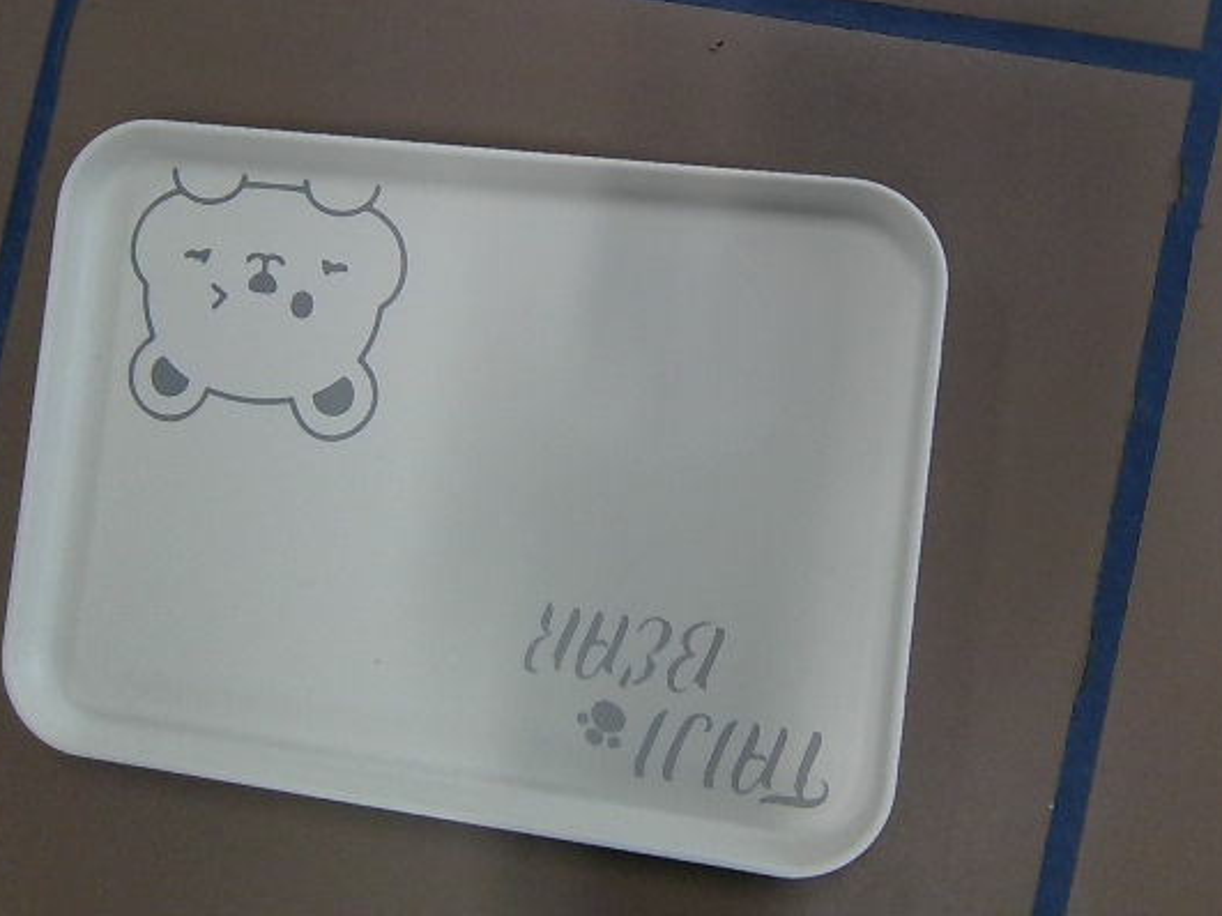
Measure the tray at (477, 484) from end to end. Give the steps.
Physical size ≈ 31.0 cm
Edge pixels: (30, 445), (915, 538)
Size in the image = √((915 - 30)² + (538 - 445)²) = 890 px
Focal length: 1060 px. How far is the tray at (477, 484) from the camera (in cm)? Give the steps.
Distance from the camera = focal length · physical size / size in the image = 1060 · 31.0 / 890 = 36.9 cm
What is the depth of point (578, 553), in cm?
35.9
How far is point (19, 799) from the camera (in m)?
0.382
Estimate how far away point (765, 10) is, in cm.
36.1
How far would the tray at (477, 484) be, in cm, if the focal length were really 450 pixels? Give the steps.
Distance from the camera = focal length · physical size / size in the image = 450 · 31.0 / 890 = 15.7 cm
